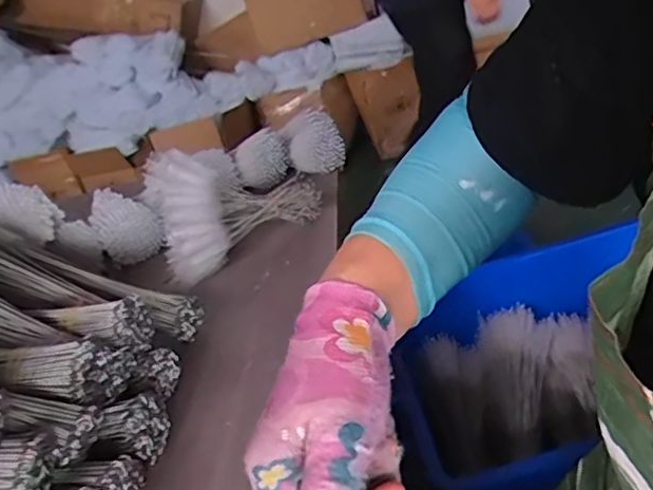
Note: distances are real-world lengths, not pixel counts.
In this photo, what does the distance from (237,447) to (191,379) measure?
101 mm

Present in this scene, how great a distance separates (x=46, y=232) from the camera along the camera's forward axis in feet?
2.511

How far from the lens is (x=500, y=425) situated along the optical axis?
2.770 feet

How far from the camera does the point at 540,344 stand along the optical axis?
2.959ft

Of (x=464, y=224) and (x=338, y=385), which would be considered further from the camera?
(x=464, y=224)

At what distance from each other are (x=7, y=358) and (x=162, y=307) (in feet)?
0.512

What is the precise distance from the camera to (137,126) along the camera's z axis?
2816 mm

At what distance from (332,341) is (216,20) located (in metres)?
2.543

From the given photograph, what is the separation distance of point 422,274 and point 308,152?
0.625 metres

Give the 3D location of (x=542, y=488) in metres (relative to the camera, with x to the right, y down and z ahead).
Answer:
(0.212, 0.238, 0.587)

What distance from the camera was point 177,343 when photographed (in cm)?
61.2

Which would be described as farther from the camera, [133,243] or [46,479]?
[133,243]

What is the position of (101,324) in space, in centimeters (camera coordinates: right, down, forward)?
(-18.6, 6.6, 51.3)

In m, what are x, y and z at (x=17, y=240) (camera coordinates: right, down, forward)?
(-0.339, -0.005, 0.685)

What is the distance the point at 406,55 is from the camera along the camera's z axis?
2512mm

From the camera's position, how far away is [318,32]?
242.2 cm

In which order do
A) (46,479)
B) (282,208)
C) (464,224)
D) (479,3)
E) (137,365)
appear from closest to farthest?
(464,224) → (46,479) → (137,365) → (282,208) → (479,3)

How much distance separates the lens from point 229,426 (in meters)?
0.488

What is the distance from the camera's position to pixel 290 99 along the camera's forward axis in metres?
2.527

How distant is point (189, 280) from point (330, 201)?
0.723 feet

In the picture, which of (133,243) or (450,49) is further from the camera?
(450,49)

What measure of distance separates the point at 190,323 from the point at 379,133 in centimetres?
211.5

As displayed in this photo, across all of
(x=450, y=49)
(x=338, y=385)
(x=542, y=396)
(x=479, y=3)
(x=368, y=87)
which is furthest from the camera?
(x=368, y=87)
